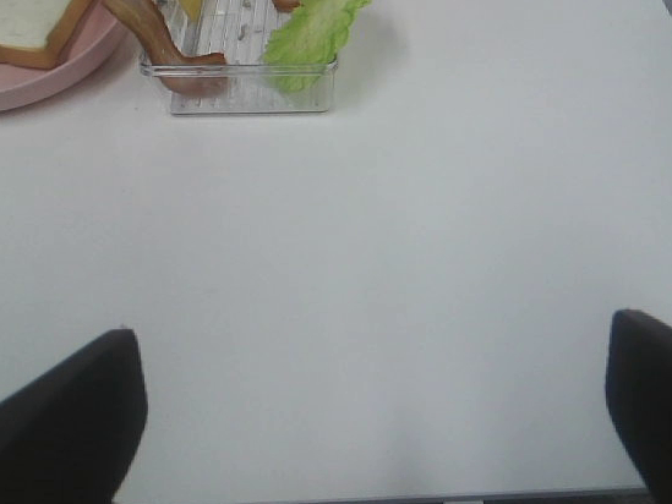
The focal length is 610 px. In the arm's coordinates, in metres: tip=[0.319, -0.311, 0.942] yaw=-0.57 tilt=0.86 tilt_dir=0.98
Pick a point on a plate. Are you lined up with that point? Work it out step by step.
Plate: pixel (4, 85)
Going straight down, the gripper lands at: (349, 469)
Gap right in the picture ≈ -0.252 m
Gap up in the picture ≈ 0.264 m
Picture right, in the arm's axes = (cos(yaw), sin(yaw)) = (cos(-0.57), sin(-0.57)) = (0.842, -0.540)
Picture up, in the arm's axes = (-sin(yaw), cos(yaw)) = (0.540, 0.842)
Move = gap right × picture right + gap up × picture up = -0.252 × (0.842, -0.540) + 0.264 × (0.540, 0.842) = (-0.070, 0.358) m
New position = tip + move = (0.319, -0.311) + (-0.070, 0.358) = (0.249, 0.047) m
Length of the move = √((-0.070)² + 0.358²) = 0.365 m
Lined up (within 0.02 m)? 0.365 ≥ 0.02, so no
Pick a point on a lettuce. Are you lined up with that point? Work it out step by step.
Lettuce: pixel (311, 38)
Going straight down, the gripper lands at: (349, 469)
Gap right in the picture ≈ -0.028 m
Gap up in the picture ≈ 0.281 m
Picture right, in the arm's axes = (cos(yaw), sin(yaw)) = (cos(-0.57), sin(-0.57)) = (0.842, -0.540)
Picture up, in the arm's axes = (-sin(yaw), cos(yaw)) = (0.540, 0.842)
Move = gap right × picture right + gap up × picture up = -0.028 × (0.842, -0.540) + 0.281 × (0.540, 0.842) = (0.128, 0.252) m
New position = tip + move = (0.319, -0.311) + (0.128, 0.252) = (0.447, -0.059) m
Length of the move = √(0.128² + 0.252²) = 0.283 m
Lined up (within 0.02 m)? 0.283 ≥ 0.02, so no
